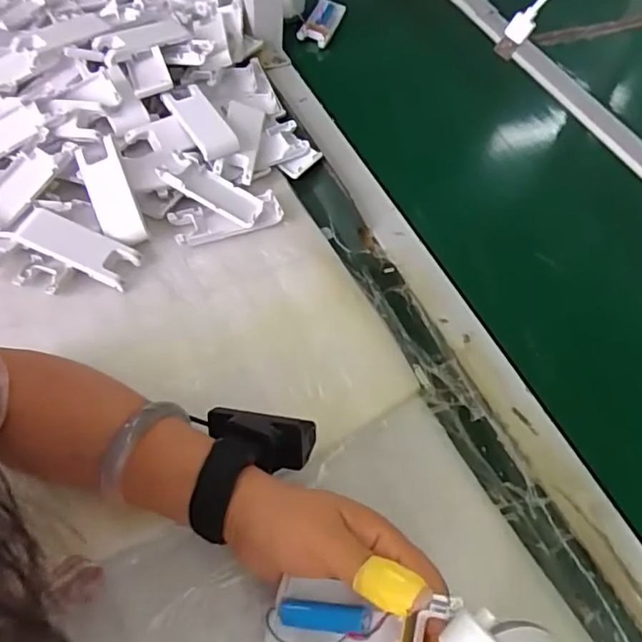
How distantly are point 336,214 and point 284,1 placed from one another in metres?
0.361

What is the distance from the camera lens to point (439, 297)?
0.529 meters

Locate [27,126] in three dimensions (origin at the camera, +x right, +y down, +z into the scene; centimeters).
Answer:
(-27.3, -18.1, 52.7)

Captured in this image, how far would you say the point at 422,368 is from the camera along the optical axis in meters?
0.483

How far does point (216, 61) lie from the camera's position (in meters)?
0.619

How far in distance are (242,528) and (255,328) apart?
0.678 ft

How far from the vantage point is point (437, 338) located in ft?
1.653

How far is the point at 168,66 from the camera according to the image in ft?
2.009

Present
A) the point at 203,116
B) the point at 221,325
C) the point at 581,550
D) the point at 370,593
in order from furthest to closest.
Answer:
the point at 203,116
the point at 221,325
the point at 581,550
the point at 370,593

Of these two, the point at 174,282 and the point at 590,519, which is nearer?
the point at 590,519

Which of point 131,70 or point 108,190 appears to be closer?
point 108,190

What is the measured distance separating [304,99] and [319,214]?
7.35 inches

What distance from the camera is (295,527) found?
0.294m

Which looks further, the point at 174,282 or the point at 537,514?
the point at 174,282

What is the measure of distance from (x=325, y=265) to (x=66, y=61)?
1.145ft

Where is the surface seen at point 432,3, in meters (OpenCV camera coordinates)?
(0.169, -0.482, 0.860)

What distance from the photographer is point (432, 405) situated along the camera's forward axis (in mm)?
459

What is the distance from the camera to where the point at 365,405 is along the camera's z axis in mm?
451

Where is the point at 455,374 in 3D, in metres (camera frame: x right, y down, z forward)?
(0.115, 0.046, 0.482)

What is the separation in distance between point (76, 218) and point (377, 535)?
1.289 ft

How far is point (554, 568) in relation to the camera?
1.302 feet

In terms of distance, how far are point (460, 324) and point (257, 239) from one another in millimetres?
204

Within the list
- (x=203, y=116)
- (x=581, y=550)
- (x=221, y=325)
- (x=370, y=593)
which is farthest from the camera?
(x=203, y=116)
